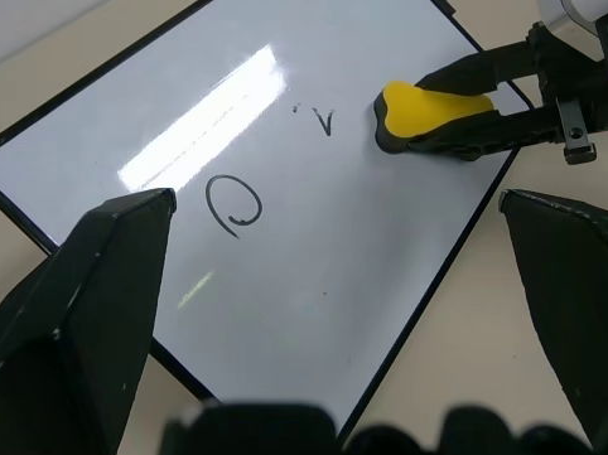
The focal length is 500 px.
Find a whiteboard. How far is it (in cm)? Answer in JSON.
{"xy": [289, 305], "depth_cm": 23.2}
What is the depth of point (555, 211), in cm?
8.6
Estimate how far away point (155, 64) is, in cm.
24.3
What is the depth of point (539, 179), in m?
0.315
